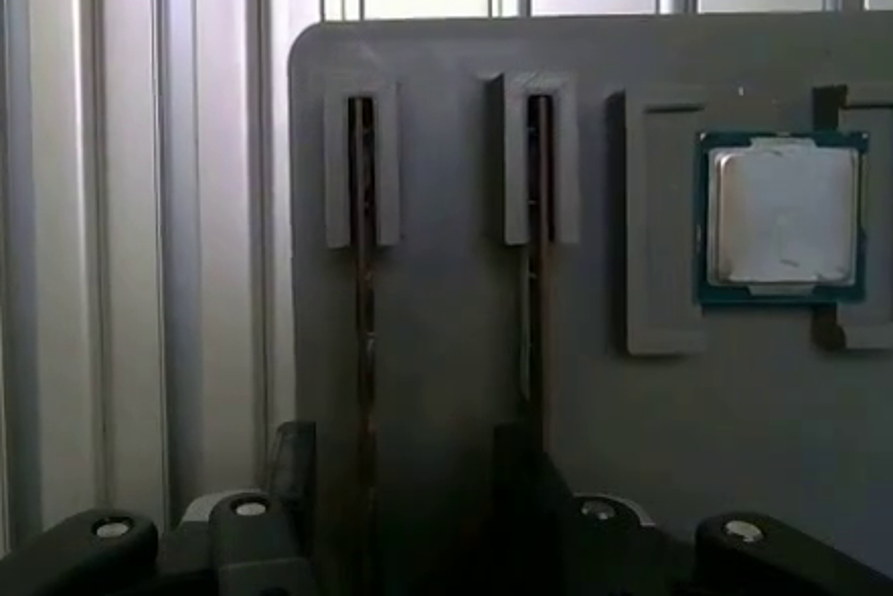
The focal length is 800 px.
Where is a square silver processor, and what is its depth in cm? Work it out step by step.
Location: (782, 193)
Edges: (783, 138), (783, 290)
Apparent size = 290 - 138 = 152 px
Real size ≈ 3.3 cm
Depth = focal length * real size / apparent size = 800 * 3.3 / 152 = 17.4 cm
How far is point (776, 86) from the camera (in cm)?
17.9
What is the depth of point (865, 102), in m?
0.171
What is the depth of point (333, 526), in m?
0.186
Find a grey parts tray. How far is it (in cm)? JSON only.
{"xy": [841, 420], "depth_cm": 18.3}
